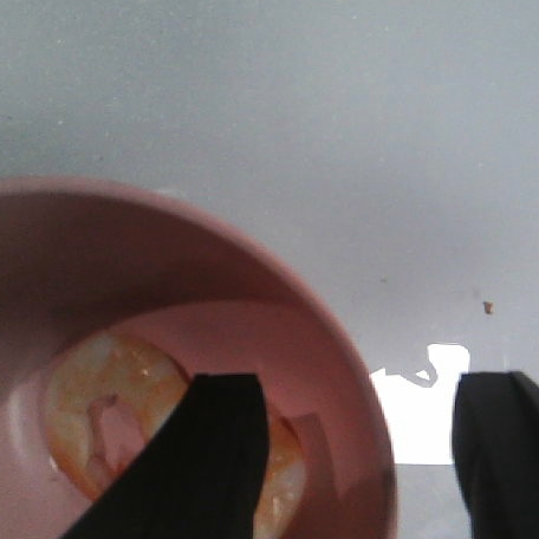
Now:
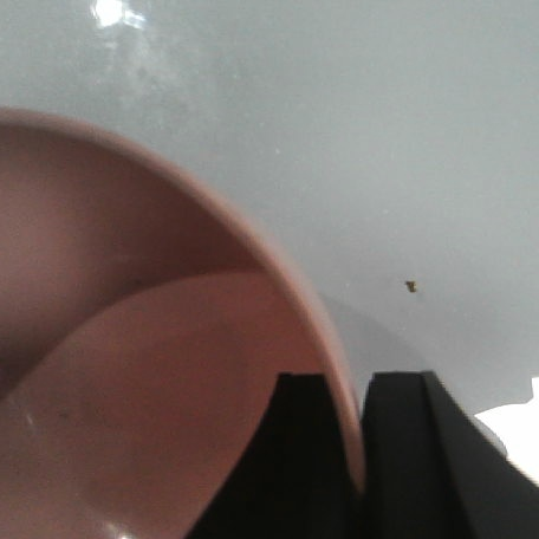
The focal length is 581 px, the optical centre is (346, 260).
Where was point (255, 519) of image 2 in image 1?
on the gripper
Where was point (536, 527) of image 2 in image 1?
on the gripper
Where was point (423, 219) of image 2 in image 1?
[516, 231]
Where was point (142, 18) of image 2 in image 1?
out of view
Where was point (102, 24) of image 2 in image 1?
out of view
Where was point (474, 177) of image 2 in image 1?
out of view
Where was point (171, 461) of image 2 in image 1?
hidden
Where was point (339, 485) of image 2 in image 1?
on the gripper
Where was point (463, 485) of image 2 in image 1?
on the gripper
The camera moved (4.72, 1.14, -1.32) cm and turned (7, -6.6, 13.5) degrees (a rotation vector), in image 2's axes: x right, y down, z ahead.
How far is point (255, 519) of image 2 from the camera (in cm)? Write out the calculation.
In image 1: it moves with the camera, so can't triangulate
Estimated depth ≈ 7.1 cm
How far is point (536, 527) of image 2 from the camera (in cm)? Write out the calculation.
In image 1: it moves with the camera, so can't triangulate
Estimated depth ≈ 6.6 cm
